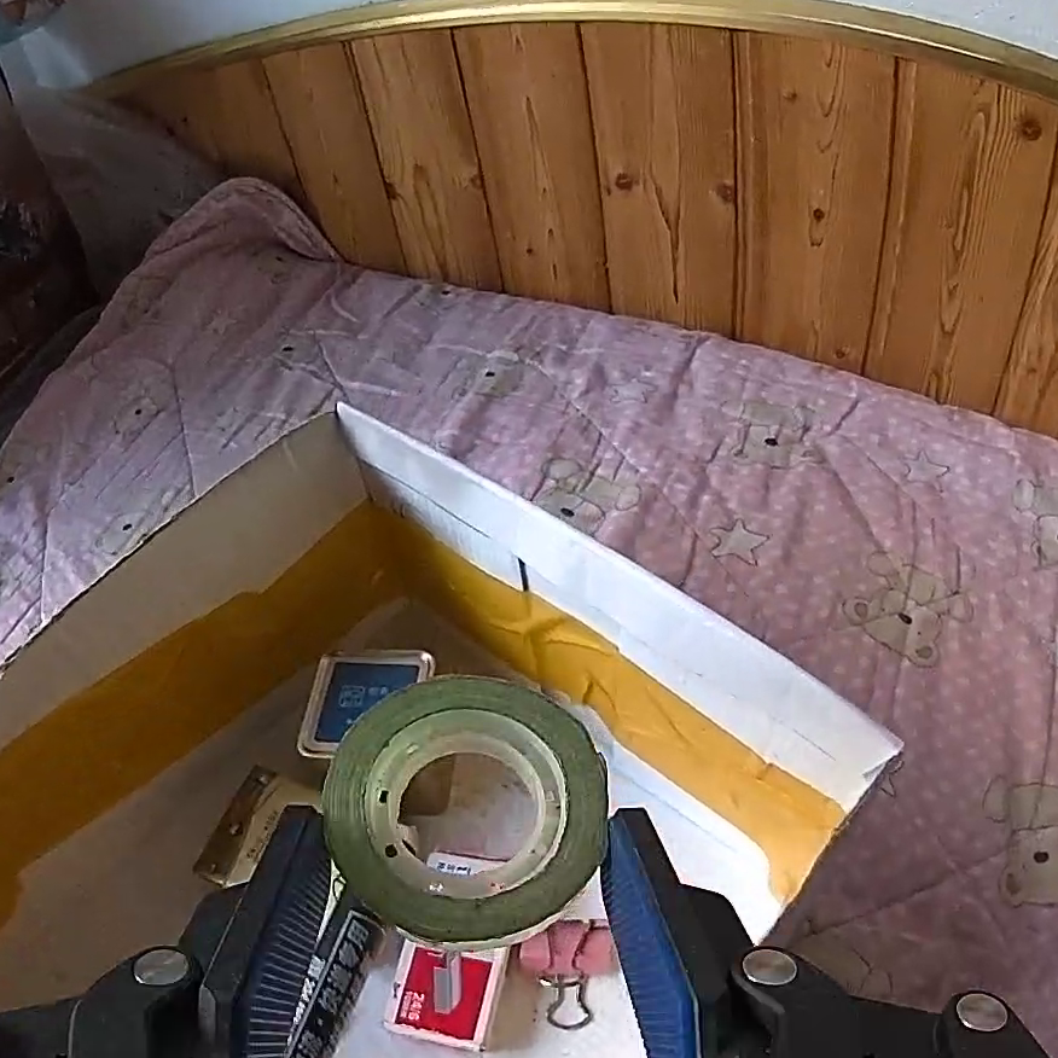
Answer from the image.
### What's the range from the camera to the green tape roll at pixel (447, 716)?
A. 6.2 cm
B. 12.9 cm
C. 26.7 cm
B

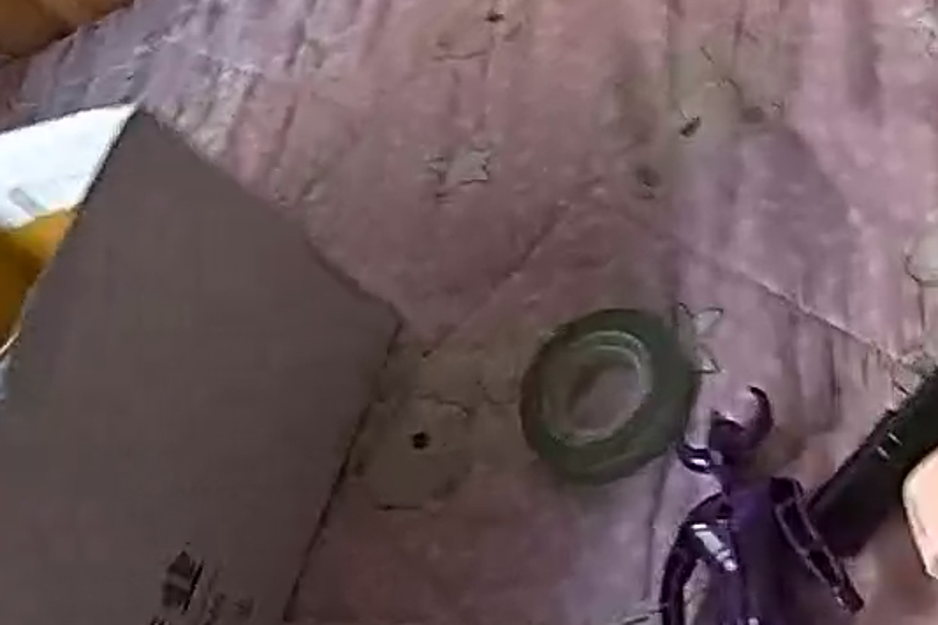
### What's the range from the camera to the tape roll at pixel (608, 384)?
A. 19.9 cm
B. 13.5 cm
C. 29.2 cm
C

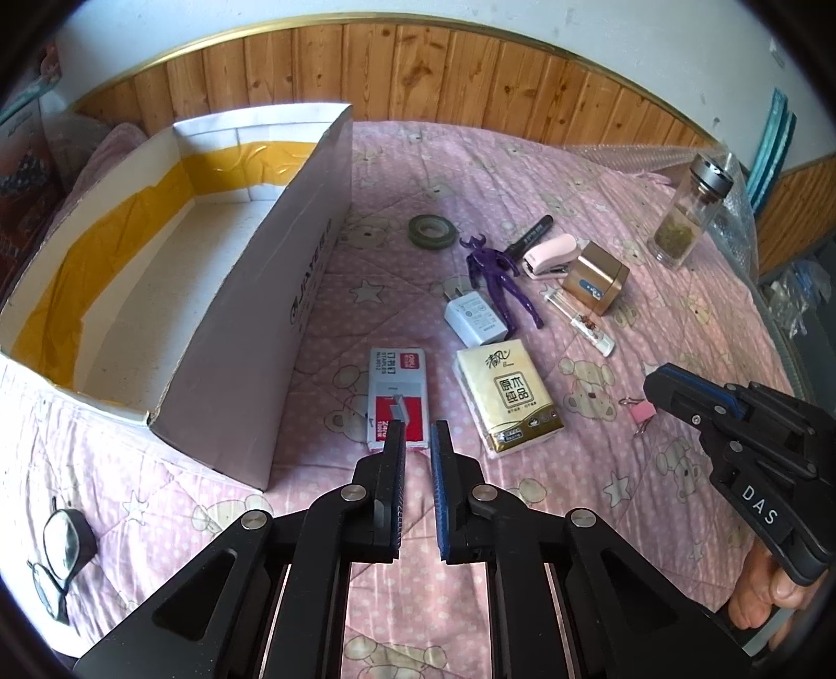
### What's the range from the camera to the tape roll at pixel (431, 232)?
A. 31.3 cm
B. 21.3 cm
A

